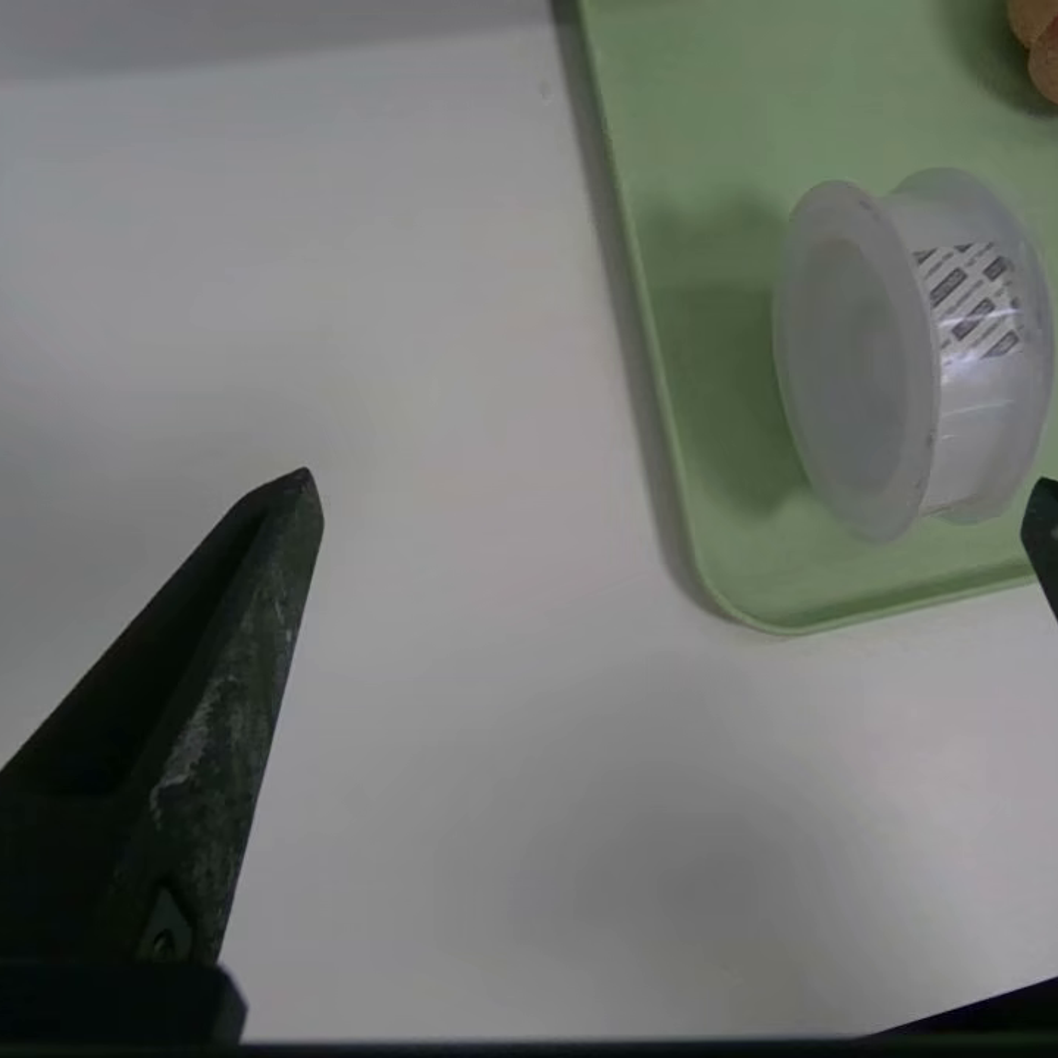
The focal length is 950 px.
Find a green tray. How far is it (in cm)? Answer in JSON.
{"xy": [767, 97], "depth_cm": 34.0}
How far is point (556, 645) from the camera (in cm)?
31.5
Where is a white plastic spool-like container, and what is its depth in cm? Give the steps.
Position in the image: (911, 306)
Edges: (894, 192), (934, 513)
Apparent size = √((934 - 894)² + (513 - 192)²) = 323 px
Physical size ≈ 8.5 cm
Depth = focal length × physical size / apparent size = 950 × 8.5 / 323 = 25.0 cm
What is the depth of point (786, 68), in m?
0.34
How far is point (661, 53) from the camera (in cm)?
33.5
